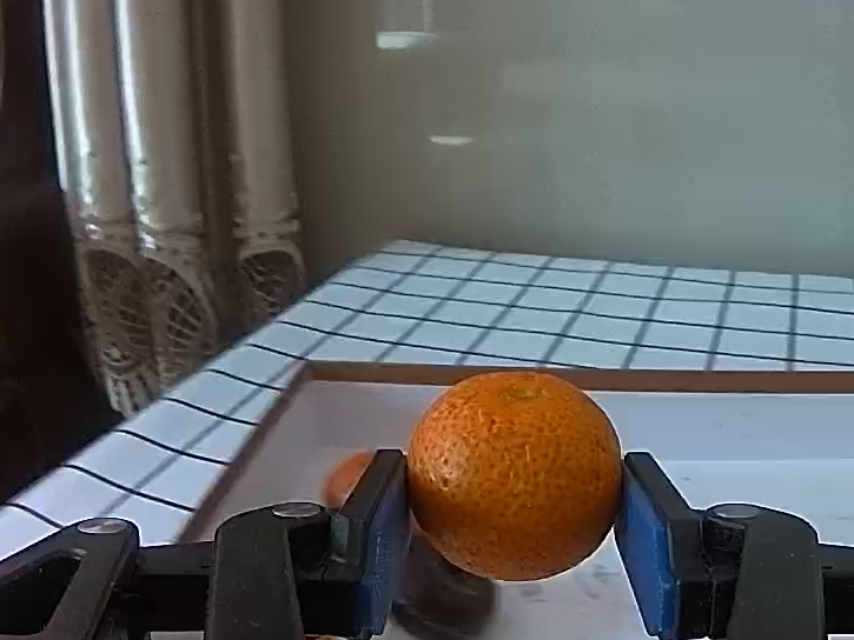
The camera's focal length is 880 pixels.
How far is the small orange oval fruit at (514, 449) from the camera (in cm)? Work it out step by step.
True size ≈ 3.4 cm
Edges: (514, 372), (514, 580)
Size in the image = 580 − 372 = 208 px
Depth = focal length × true size / size in the image = 880 × 3.4 / 208 = 14.4 cm
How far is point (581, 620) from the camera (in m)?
0.296
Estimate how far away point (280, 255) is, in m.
0.731
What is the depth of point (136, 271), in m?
0.677
